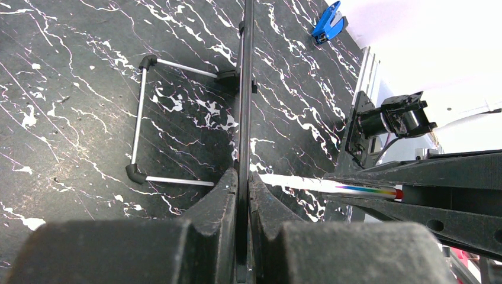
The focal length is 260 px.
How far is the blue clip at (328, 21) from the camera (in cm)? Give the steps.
Actual size ≈ 5.8 cm
Opposite edges: (322, 15), (338, 33)
Size in the image = √((338 − 322)² + (33 − 15)²) = 24 px
Depth = focal length × actual size ÷ size in the image = 260 × 5.8 ÷ 24 = 62.8 cm
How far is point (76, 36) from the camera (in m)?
0.278
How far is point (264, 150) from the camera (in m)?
0.407
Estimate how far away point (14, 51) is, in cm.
24.1
